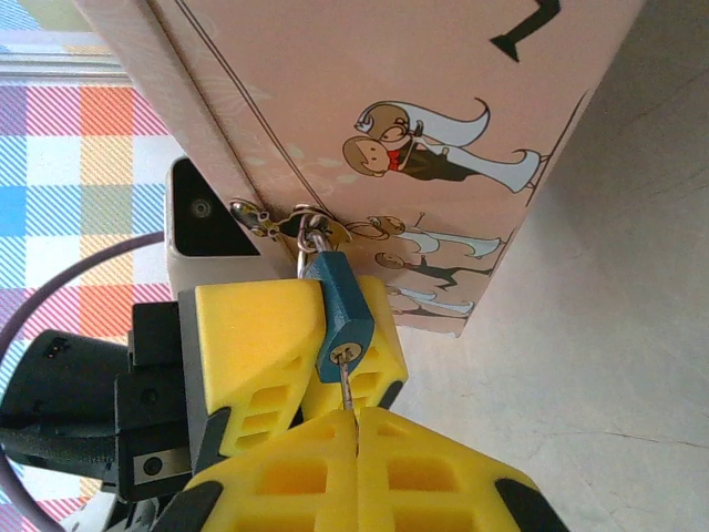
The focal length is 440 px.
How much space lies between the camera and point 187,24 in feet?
0.23

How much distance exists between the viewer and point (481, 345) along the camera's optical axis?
325mm

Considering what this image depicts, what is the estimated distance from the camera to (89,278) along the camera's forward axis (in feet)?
2.41

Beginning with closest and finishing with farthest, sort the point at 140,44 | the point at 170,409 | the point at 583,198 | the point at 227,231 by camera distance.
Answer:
the point at 140,44 → the point at 170,409 → the point at 227,231 → the point at 583,198

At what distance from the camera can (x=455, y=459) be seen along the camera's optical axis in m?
0.07

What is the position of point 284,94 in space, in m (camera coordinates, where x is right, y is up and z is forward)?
(-0.012, 0.032, 0.080)

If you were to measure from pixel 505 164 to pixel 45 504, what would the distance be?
0.90 m

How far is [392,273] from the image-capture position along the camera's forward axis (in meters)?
0.15

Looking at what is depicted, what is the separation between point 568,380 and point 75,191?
804mm

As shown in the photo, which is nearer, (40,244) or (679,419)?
(679,419)

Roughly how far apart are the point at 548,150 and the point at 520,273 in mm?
196

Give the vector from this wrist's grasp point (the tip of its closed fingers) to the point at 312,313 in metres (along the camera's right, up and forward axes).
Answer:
(-0.010, 0.024, 0.011)

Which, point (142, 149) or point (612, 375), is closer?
point (612, 375)

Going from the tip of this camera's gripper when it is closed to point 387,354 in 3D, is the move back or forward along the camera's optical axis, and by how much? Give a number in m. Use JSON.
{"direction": "forward", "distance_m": 0.026}

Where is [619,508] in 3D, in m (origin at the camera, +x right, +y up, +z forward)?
(0.116, -0.103, 0.185)

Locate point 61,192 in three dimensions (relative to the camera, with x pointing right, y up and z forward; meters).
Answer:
(-0.493, 0.129, 0.739)

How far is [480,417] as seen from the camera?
33.1 centimetres

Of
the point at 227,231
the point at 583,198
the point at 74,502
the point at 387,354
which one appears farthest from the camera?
the point at 74,502

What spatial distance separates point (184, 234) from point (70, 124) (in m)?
0.75

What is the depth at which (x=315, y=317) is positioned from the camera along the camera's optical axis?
0.339 feet

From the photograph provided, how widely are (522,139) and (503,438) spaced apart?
0.27 meters

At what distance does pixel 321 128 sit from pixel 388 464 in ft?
0.21

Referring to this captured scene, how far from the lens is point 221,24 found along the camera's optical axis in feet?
0.22

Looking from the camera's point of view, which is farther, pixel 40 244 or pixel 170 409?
pixel 40 244

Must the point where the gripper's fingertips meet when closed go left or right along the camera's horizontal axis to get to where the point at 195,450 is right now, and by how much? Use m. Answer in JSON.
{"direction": "left", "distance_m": 0.045}

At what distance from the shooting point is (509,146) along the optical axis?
8.2 centimetres

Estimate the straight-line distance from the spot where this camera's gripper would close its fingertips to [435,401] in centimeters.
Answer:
37.8
